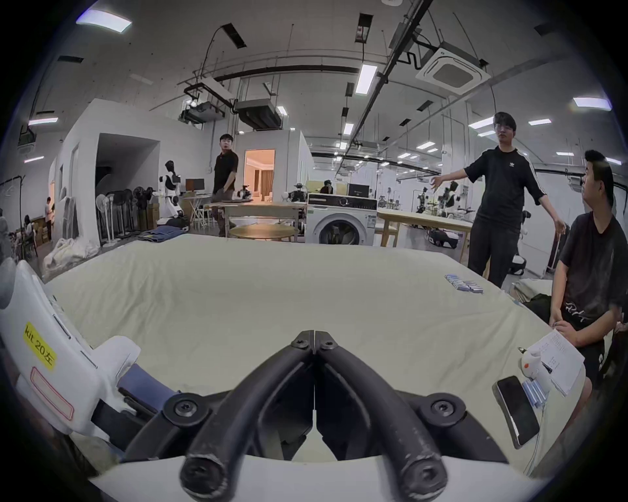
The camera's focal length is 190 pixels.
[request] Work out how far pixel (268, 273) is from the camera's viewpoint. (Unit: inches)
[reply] 24.4 inches.
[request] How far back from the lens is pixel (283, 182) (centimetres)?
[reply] 610.0 centimetres.
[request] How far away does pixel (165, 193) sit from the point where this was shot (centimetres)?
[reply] 286.2 centimetres.
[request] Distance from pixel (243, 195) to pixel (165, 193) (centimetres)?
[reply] 167.3 centimetres.
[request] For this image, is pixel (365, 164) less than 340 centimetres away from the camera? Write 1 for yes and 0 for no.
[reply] 0
